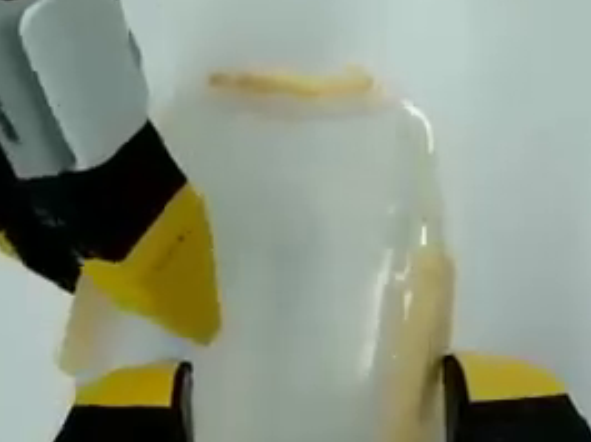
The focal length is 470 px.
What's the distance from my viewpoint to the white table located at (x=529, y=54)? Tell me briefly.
The white table located at (x=529, y=54) sits about 22cm away.
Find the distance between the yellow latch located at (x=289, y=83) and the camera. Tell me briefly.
It's roughly 25cm from the lens.
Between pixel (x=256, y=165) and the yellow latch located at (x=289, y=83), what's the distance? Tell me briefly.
~5cm
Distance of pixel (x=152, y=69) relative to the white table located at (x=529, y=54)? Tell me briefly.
That's roughly 23cm.
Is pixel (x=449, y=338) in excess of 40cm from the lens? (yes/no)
No.
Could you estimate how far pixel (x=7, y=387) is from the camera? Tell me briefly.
It's roughly 23cm from the lens.
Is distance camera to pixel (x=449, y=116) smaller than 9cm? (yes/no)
No.
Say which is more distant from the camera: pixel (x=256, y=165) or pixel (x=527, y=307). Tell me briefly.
Pixel (x=256, y=165) lies farther out.
